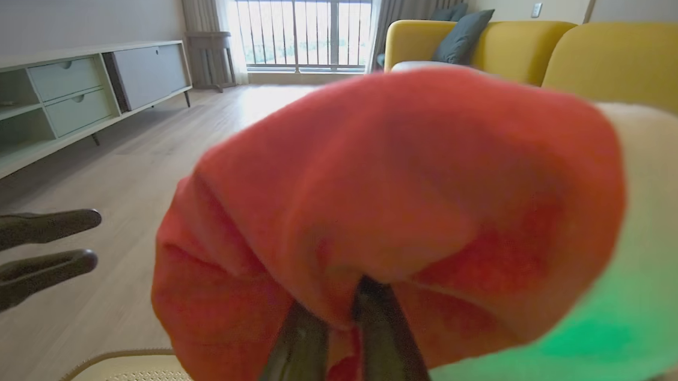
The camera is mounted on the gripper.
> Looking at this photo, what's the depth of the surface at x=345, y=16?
~349.8 cm
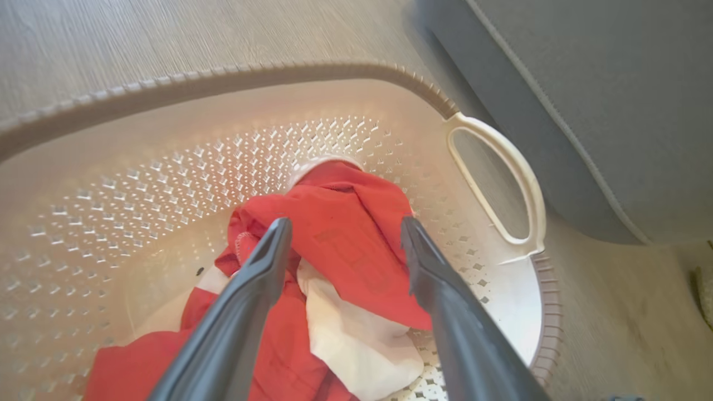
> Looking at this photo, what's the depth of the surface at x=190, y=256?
~23.0 cm
